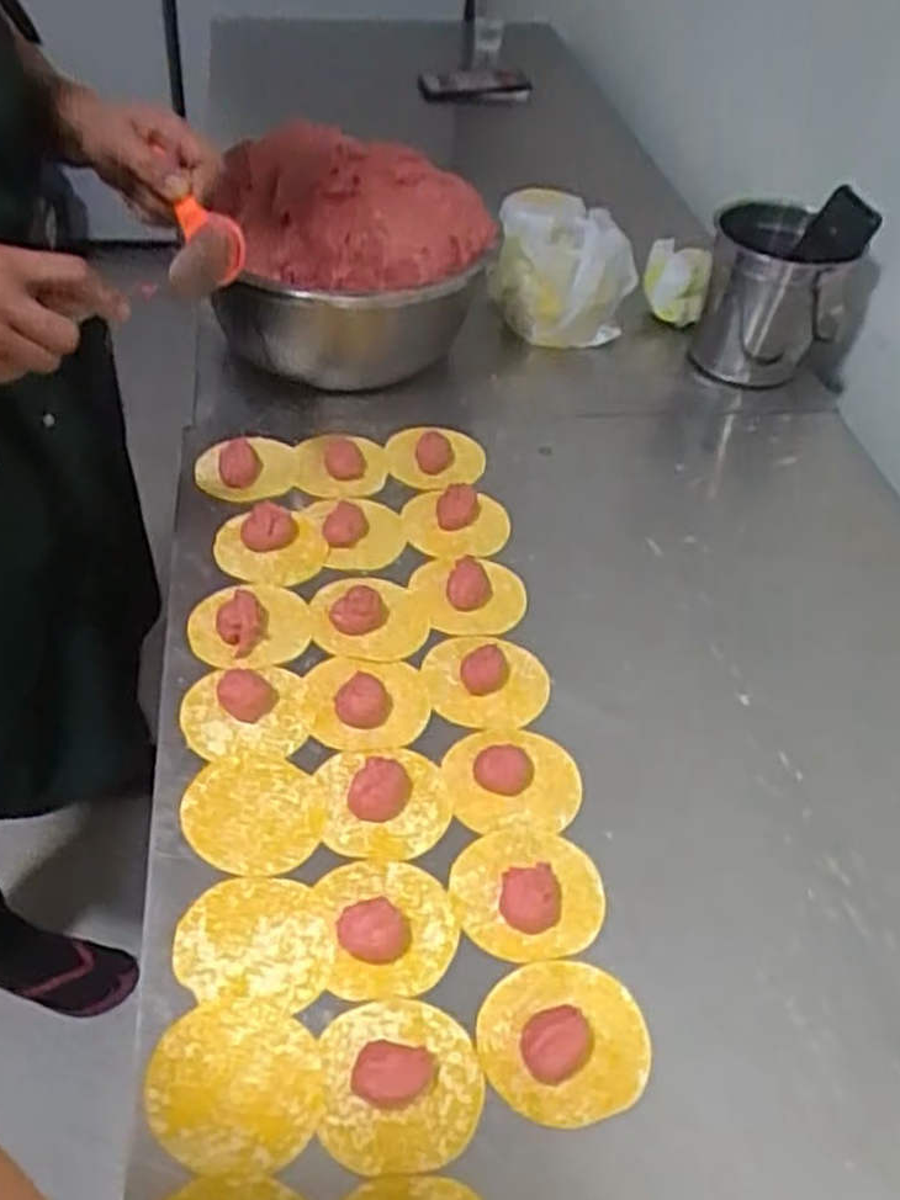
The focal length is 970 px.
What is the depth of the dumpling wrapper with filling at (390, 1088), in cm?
47.5
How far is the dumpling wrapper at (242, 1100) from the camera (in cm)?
47.7
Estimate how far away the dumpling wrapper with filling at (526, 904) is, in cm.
54.8
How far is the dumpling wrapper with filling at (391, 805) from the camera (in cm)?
59.1
